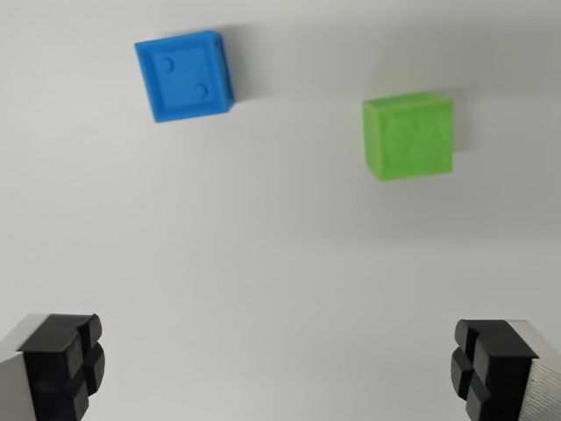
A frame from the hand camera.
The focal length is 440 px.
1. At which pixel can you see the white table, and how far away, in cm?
(x=280, y=246), 40.5 centimetres
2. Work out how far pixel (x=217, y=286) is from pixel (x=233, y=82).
A straight line from pixel (x=217, y=286) to pixel (x=233, y=82) would be 18.6 centimetres long.
